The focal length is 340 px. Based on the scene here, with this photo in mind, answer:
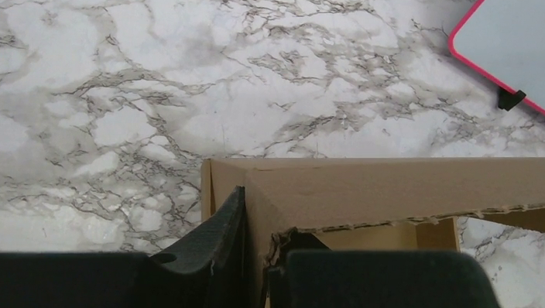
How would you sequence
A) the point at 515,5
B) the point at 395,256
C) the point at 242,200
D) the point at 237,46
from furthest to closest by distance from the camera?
1. the point at 515,5
2. the point at 237,46
3. the point at 242,200
4. the point at 395,256

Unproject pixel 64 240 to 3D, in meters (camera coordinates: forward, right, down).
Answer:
(0.306, -0.191, 0.079)

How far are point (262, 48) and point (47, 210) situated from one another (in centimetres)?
28.0

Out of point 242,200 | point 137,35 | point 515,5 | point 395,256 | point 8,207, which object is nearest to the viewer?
point 395,256

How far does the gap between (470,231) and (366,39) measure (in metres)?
0.289

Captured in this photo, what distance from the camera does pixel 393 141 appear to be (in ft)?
1.407

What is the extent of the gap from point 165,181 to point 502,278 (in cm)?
44.6

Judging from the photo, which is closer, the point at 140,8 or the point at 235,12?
the point at 140,8

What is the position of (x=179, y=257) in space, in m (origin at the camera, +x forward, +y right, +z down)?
(0.074, -0.021, 0.023)

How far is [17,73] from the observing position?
319 mm

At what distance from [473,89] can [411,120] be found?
128 mm

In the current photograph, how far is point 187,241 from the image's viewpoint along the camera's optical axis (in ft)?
0.284

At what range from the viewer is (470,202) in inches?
4.41

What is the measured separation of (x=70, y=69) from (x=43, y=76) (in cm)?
2.5

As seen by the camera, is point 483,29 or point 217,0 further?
point 483,29

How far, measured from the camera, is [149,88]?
35.2 cm

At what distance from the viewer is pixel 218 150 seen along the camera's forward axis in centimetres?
36.2

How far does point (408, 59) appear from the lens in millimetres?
461

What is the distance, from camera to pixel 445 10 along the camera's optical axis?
1.636 feet

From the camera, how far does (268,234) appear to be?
0.097m

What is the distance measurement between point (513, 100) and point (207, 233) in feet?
1.721

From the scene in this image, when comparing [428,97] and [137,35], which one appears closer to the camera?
[137,35]

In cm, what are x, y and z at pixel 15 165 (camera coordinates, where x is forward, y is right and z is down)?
(30.5, -23.6, 1.0)
